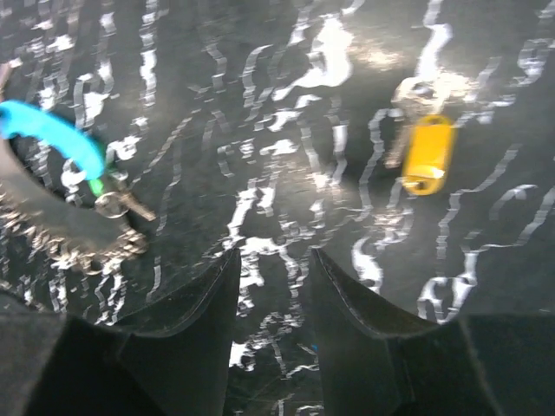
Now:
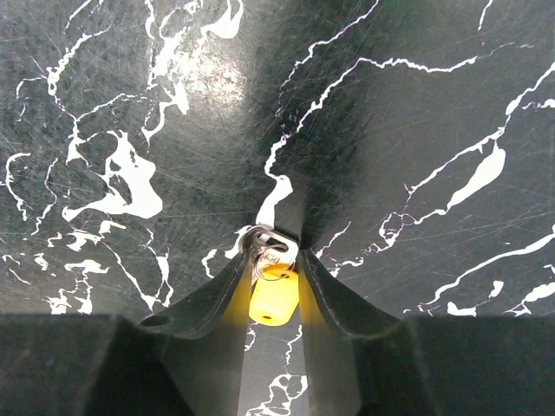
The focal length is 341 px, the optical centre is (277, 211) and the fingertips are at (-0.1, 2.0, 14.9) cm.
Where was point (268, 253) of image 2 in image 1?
[420, 103]
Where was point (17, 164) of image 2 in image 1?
[258, 55]
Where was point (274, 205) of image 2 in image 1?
[433, 54]
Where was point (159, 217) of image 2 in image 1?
[343, 84]
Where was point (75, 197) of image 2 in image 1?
[286, 77]
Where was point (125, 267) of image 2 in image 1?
[310, 142]
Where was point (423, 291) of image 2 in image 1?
out of view
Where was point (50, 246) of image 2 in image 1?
[256, 130]
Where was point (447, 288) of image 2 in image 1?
out of view
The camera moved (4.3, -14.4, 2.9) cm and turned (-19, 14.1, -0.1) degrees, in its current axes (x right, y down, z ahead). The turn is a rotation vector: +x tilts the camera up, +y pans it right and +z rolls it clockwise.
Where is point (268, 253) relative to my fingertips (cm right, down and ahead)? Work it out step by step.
In image 1: (420, 103)
Lens distortion: small
Without the rotation = (420, 103) rotated by (19, -14.1, 0.1) degrees = (345, -27)
Disparity in y = -27 - 253 = -280 px
Pixels from centre = -27 - 211 = -238 px
Depth = (focal length * move down - pixels from centre * move ahead) / disparity = (341 * (-14.4) - (-238) * 2.9) / (-280) = (-4910.4 - (-690.2)) / (-280) = -4220.2 / (-280) = 15.1 cm
Right of the camera = (x - centre x) * depth / focal length = (268 - 277) * 15.1 / 341 = -0.4 cm
Down from the camera = (y - centre y) * depth / focal length = (253 - 211) * 15.1 / 341 = 1.9 cm
From the fingertips = (right, down, depth) - fingertips = (-0.4, 1.9, 15.1) - (-0.1, 2.0, 14.9) = (-0.3, -0.1, 0.2) cm
Between the fingers? yes
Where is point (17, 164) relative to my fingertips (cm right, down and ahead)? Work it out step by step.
In image 1: (258, 55)
Lens distortion: small
Without the rotation = (258, 55) rotated by (19, -14.1, 0.1) degrees = (153, -129)
Disparity in y = -129 - 164 = -293 px
Pixels from centre = -129 - 211 = -340 px
Depth = (focal length * move down - pixels from centre * move ahead) / disparity = (341 * (-14.4) - (-340) * 2.9) / (-293) = (-4910.4 - (-986)) / (-293) = -3924.4 / (-293) = 13.4 cm
Right of the camera ~ -10.4 cm
Down from the camera ~ -1.9 cm
From the fingertips = (right, down, depth) - fingertips = (-10.4, -1.9, 13.4) - (-0.1, 2.0, 14.9) = (-10.3, -3.9, -1.5) cm
Between the fingers? no
